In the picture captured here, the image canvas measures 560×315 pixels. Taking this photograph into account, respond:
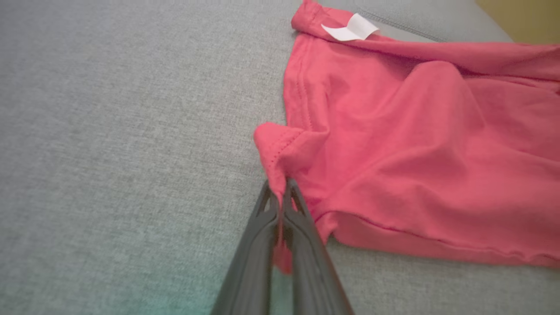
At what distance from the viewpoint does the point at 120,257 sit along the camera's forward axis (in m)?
0.090

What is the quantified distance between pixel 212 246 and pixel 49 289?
66 millimetres

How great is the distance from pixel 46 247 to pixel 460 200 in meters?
0.201

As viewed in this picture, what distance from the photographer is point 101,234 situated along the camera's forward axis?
92mm

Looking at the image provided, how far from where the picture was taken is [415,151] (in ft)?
0.384

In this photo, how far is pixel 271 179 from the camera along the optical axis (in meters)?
0.095

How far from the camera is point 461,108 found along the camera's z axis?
148 millimetres

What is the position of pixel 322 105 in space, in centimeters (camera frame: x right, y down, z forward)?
(2.6, -3.8, 13.0)

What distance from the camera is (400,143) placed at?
5.17 inches

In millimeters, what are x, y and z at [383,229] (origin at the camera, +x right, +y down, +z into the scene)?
(49, 30, 101)

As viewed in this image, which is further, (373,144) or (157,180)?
(373,144)

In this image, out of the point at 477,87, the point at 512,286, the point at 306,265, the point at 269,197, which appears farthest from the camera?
the point at 477,87

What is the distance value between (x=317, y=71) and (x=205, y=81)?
0.078 meters

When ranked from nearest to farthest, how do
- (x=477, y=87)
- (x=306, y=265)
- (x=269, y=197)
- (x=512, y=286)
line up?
1. (x=306, y=265)
2. (x=269, y=197)
3. (x=512, y=286)
4. (x=477, y=87)

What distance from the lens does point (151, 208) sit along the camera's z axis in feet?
0.329

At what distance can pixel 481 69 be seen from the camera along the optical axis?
17.2cm

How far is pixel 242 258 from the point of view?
0.063m

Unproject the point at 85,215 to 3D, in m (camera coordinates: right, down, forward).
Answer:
(-0.088, 0.022, 0.094)

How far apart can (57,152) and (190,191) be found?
2.83 inches

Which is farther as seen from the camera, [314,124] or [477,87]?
[477,87]

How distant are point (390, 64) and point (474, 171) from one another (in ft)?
0.360

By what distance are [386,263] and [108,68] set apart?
0.677ft

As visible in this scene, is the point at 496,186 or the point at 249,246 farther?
the point at 496,186
